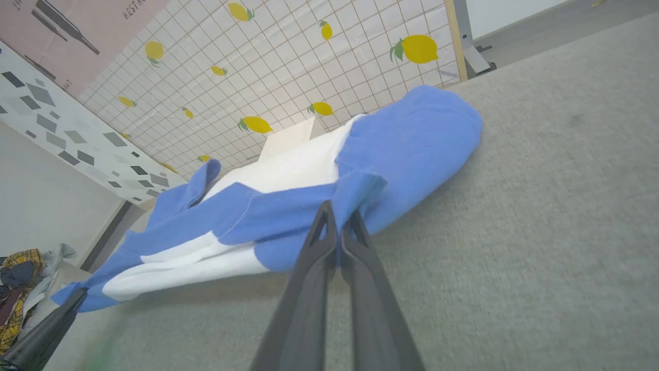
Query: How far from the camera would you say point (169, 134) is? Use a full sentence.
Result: The camera is separated from point (169, 134) by 102.9 centimeters.
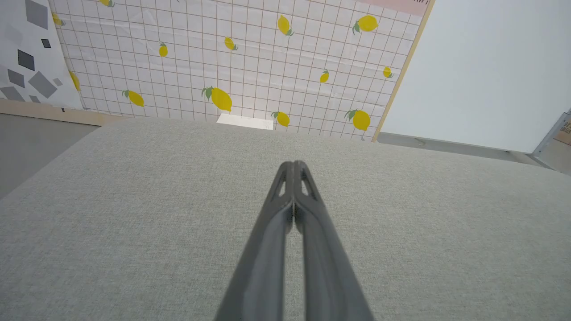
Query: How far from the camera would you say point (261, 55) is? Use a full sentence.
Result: The camera is separated from point (261, 55) by 80.0 centimeters.
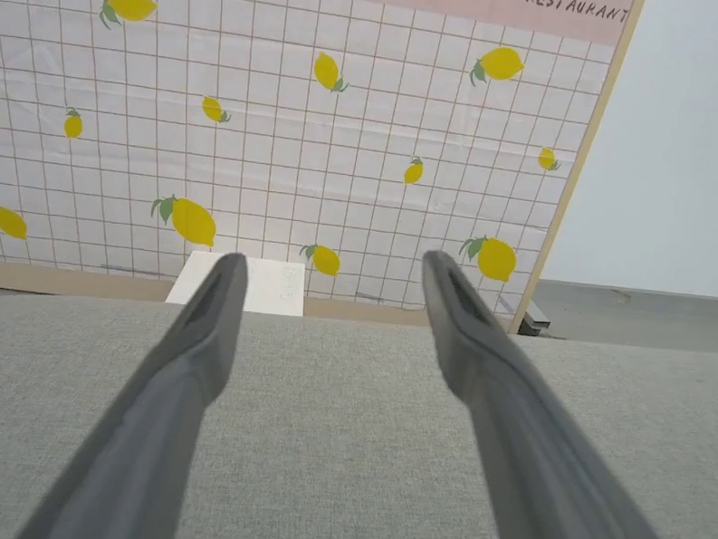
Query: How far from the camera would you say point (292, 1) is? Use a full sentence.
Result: The camera is separated from point (292, 1) by 64.9 centimeters.
